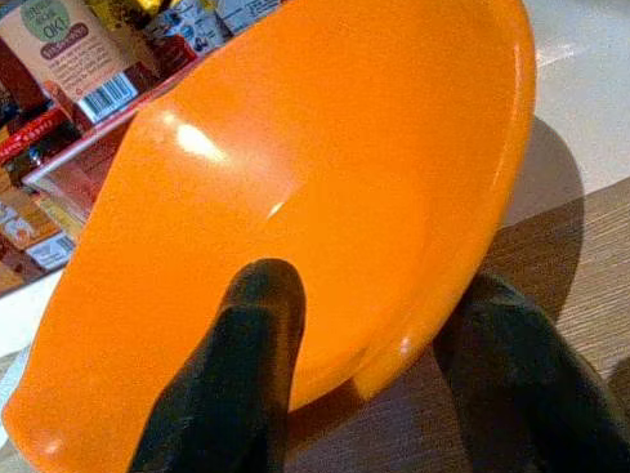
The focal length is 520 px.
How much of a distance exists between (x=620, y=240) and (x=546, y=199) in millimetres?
34

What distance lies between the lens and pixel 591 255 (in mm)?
141

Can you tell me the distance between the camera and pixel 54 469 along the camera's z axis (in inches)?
5.55

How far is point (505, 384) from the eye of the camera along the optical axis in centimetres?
6.5

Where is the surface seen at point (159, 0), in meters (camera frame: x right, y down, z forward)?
(-0.102, -0.154, 0.348)

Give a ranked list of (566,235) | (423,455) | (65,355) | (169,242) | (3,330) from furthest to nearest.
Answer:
(3,330) → (169,242) → (65,355) → (566,235) → (423,455)

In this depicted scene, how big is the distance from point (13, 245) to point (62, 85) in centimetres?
21.4

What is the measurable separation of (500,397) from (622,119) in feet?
0.506

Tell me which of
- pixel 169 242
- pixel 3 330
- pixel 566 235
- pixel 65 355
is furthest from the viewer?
pixel 3 330

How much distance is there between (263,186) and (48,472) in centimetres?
14.2

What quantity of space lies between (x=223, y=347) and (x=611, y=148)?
15.7 cm

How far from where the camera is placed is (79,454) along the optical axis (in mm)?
147

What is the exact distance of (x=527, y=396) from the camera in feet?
0.203

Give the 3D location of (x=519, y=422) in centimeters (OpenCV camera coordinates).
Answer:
(2.5, 2.3, 6.2)

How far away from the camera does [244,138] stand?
24.7cm

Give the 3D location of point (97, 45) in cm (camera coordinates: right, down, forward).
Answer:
(-11.4, -9.9, 27.8)

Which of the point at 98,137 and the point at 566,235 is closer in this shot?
the point at 566,235

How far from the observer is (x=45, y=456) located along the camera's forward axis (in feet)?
0.487

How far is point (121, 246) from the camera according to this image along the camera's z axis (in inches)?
9.25

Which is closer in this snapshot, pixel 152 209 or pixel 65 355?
pixel 65 355

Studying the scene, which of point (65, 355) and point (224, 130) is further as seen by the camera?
point (224, 130)

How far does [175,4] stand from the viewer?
34.4 centimetres

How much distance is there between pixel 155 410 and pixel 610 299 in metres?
0.112
